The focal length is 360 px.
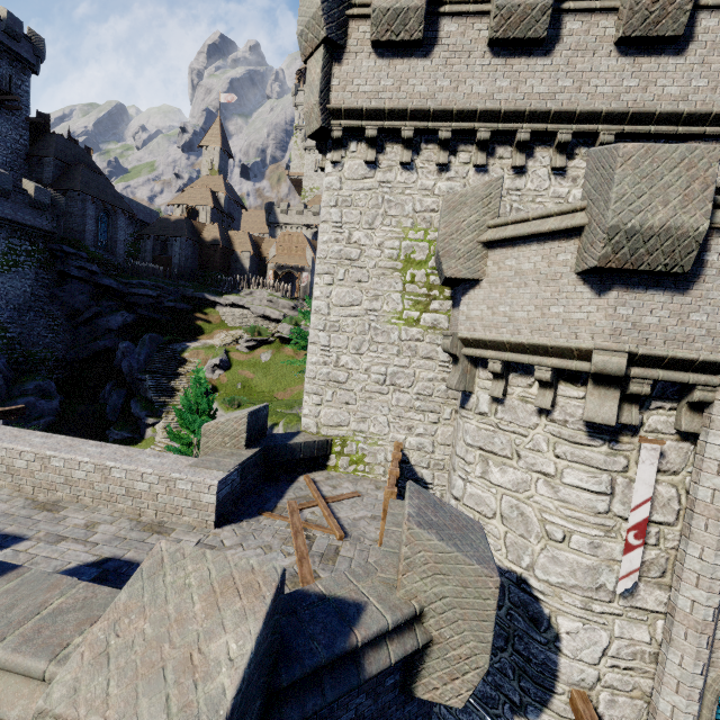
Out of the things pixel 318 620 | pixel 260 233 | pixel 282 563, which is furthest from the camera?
pixel 260 233

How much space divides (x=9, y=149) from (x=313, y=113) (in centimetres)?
4135

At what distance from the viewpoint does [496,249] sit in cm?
781

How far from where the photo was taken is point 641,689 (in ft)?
22.3

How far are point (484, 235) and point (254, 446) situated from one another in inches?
299

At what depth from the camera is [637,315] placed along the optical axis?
19.6 ft

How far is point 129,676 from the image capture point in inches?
105

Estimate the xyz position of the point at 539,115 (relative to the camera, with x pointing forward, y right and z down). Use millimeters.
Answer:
(9195, 4583, -6250)

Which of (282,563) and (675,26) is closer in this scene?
(282,563)

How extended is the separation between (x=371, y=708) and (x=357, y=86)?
42.3 feet

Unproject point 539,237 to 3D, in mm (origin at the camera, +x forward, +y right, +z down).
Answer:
(7059, 3518, -2393)

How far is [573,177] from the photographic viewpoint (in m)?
9.48

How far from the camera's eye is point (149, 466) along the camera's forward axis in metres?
7.67

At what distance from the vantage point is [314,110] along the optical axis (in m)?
10.0

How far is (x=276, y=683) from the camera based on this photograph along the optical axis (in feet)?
11.0

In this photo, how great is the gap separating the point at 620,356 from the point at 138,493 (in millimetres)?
9530

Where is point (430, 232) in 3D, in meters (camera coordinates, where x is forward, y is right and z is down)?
(10.13, 1.98, -3.59)

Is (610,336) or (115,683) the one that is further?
(610,336)

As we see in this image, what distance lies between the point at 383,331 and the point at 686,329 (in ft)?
21.6

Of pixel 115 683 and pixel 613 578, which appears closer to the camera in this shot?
pixel 115 683

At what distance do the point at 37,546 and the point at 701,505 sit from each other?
1146cm

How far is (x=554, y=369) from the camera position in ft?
22.9

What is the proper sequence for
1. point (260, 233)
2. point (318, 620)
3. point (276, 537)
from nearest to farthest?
point (318, 620) → point (276, 537) → point (260, 233)
